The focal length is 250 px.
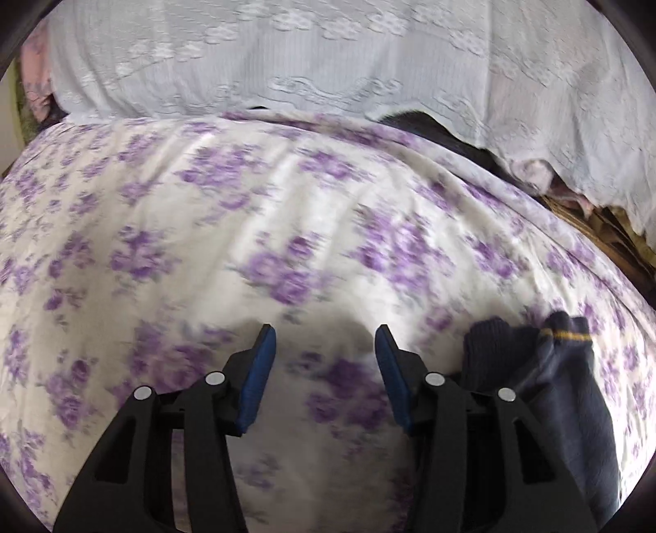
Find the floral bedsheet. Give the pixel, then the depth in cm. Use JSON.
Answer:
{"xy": [246, 230], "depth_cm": 14.8}

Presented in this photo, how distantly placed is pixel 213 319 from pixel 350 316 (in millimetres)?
70

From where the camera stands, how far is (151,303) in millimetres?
114

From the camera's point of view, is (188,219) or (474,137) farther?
(474,137)

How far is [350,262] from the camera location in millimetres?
147

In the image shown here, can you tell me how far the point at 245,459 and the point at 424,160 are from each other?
276mm

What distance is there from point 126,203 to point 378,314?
211mm

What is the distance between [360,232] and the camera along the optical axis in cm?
16.0

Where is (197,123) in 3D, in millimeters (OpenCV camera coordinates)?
(-145, -166, 226)

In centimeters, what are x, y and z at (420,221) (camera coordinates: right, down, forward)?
(7.2, -3.6, 17.8)

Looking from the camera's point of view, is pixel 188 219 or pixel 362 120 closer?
pixel 188 219

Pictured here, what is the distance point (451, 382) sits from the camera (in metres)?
0.069

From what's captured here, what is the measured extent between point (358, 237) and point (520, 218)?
0.189 metres

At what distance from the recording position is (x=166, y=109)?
30.5cm

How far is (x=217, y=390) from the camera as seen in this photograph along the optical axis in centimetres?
6.6

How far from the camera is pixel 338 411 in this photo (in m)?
0.102

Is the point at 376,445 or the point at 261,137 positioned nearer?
the point at 376,445

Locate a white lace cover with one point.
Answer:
(328, 62)

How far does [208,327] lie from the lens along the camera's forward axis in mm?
112
